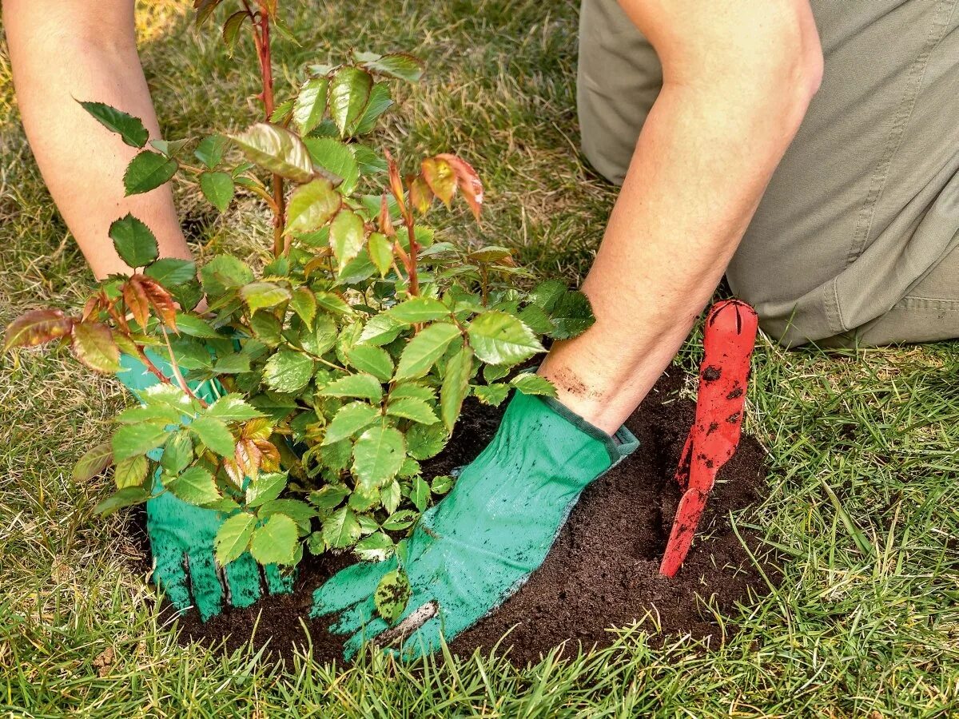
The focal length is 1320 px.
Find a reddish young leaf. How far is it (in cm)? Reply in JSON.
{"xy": [466, 181], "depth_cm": 71.6}
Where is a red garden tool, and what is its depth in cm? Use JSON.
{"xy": [711, 420], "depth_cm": 89.3}
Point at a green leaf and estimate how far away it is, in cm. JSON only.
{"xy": [455, 385], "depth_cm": 78.4}
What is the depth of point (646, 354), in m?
0.924
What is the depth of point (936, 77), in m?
1.026
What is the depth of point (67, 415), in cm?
110.7
